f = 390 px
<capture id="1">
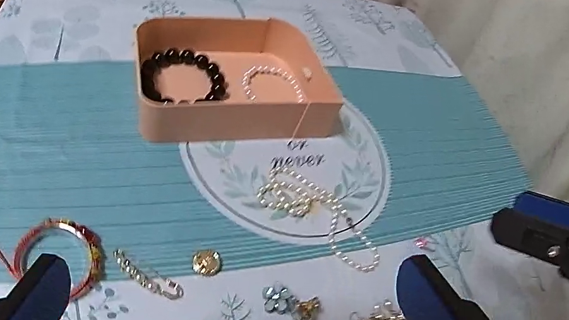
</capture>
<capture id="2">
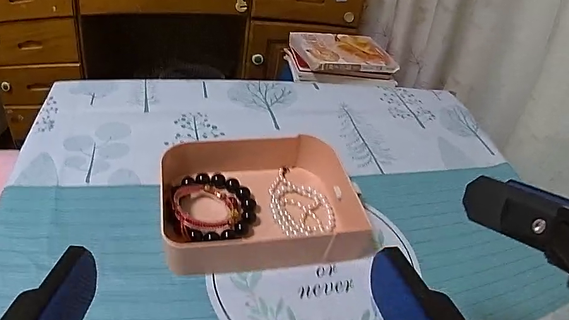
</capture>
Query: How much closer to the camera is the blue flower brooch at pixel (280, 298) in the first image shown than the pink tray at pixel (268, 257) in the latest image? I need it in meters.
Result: 0.059 metres
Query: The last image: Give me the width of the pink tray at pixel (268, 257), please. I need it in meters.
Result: 0.184 metres
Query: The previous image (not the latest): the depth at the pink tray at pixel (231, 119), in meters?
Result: 0.323 metres
